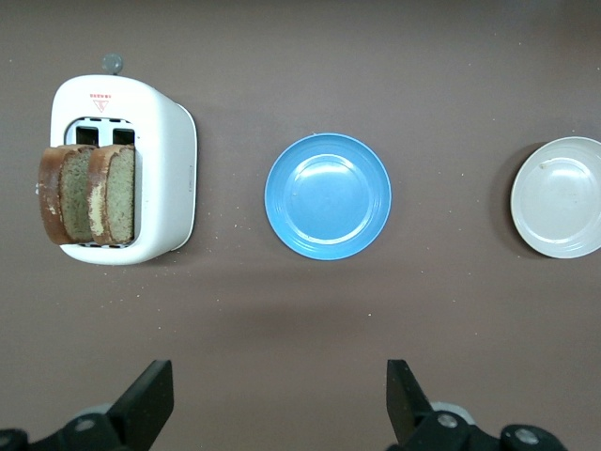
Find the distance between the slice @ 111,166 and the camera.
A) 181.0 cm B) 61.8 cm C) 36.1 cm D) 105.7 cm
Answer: C)
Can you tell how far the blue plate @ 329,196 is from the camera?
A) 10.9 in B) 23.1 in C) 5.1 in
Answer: B)
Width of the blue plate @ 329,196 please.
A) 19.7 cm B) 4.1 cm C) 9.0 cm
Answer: A)
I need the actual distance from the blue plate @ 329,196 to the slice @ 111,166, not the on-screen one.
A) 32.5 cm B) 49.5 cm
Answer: A)
